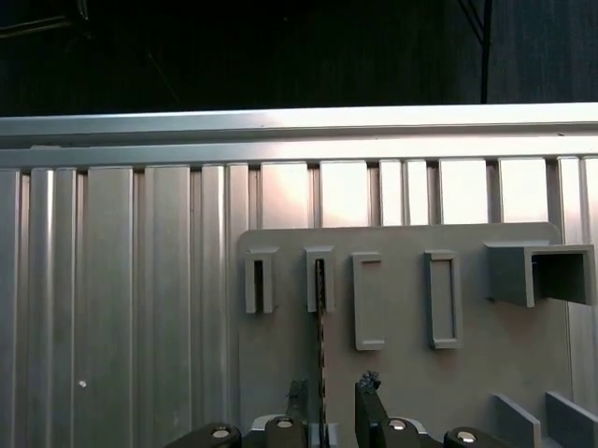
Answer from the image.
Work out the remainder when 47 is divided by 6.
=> The remainder is 5.
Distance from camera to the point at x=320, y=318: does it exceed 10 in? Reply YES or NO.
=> NO
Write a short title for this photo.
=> Gripper above a grey slotted board
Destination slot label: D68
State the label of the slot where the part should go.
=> The part should go in the slot labelled D68.
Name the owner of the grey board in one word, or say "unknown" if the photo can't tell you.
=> Unknown
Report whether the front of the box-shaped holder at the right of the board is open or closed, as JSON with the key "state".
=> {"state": "open"}
